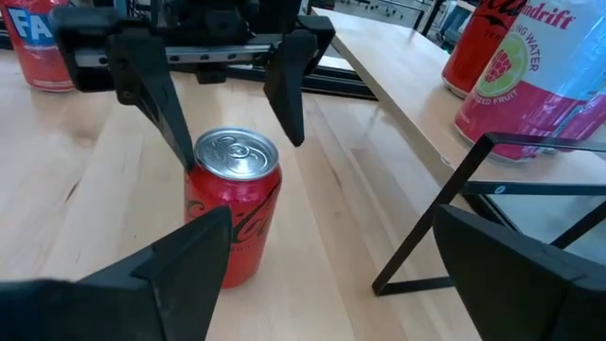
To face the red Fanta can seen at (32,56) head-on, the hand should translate 32.5 cm to the left and 5.4 cm up.
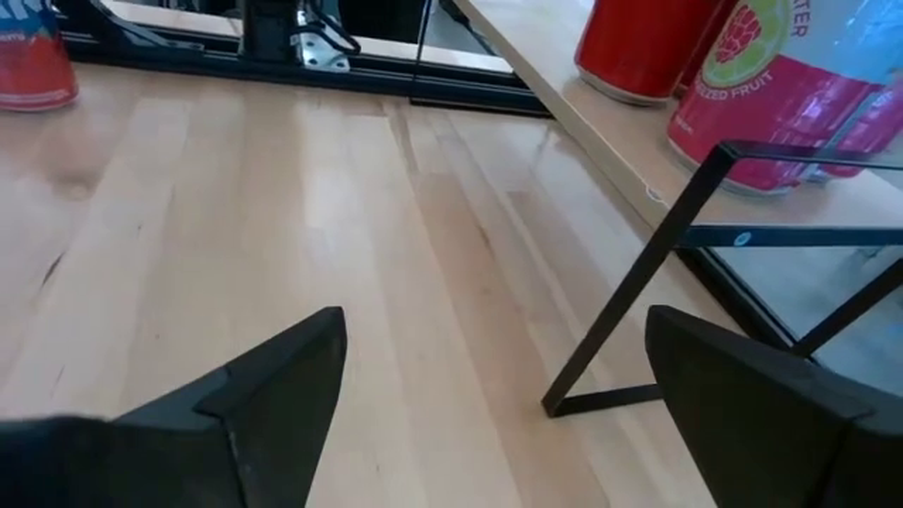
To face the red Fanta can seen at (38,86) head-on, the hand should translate 32.9 cm to the left and 5.2 cm up.
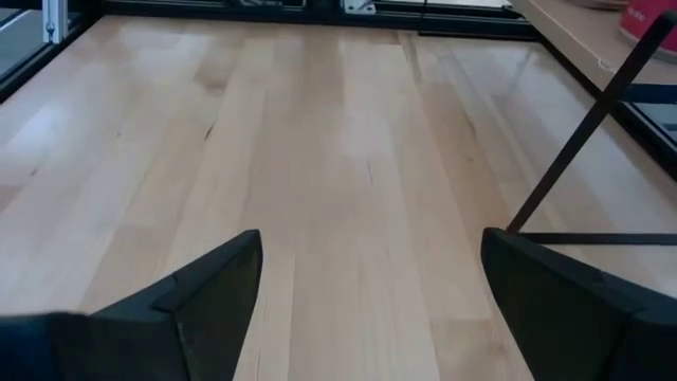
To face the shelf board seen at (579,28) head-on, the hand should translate 14.6 cm to the right and 7.6 cm up.
